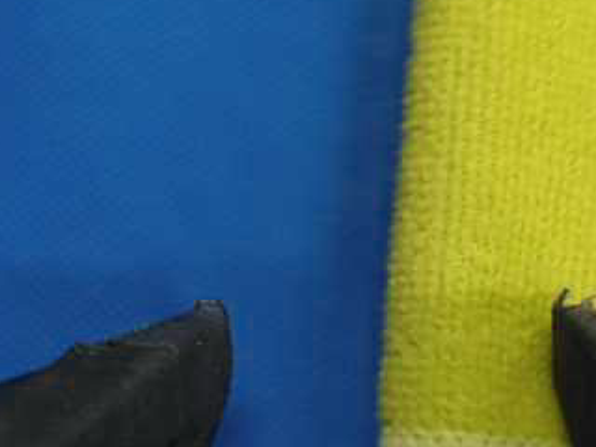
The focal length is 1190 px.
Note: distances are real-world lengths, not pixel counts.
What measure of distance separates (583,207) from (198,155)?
4.9cm

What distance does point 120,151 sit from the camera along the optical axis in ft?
0.510

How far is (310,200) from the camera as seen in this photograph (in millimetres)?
154

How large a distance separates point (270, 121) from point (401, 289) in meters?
0.030

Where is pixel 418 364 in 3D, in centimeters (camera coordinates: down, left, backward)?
(1.6, -1.4, -13.7)

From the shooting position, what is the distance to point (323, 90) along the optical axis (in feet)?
0.507

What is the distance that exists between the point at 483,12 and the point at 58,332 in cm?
6.7

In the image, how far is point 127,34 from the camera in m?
0.157

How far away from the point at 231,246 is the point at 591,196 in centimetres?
4.6

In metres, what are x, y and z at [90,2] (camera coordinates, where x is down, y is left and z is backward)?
(-0.028, 0.027, -0.157)

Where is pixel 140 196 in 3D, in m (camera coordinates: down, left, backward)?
(-0.003, 0.020, -0.155)

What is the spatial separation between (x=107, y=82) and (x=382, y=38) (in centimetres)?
3.6

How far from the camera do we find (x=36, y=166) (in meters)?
0.156

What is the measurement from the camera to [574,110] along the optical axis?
0.143 m

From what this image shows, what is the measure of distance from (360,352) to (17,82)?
0.056 metres

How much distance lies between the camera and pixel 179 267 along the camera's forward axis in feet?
0.504

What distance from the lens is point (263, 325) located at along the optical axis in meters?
0.153

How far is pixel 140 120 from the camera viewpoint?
15.5 cm
